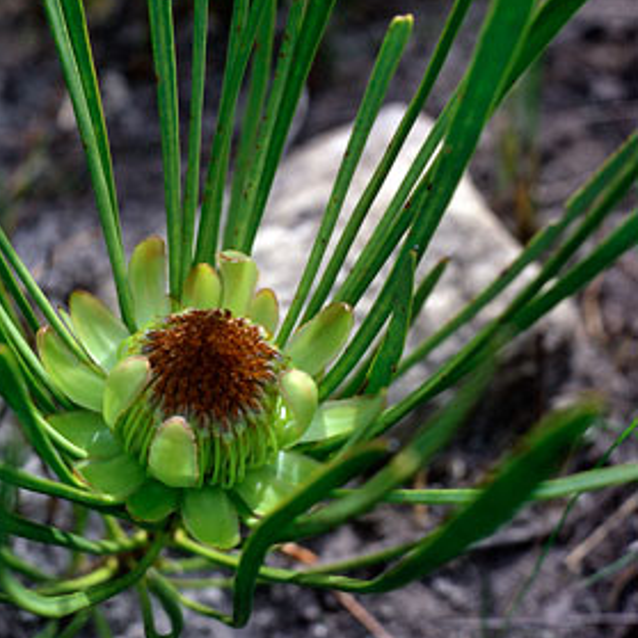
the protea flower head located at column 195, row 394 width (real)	5.0 centimeters
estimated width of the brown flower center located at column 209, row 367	2.1 centimeters
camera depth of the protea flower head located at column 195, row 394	24.5 centimeters
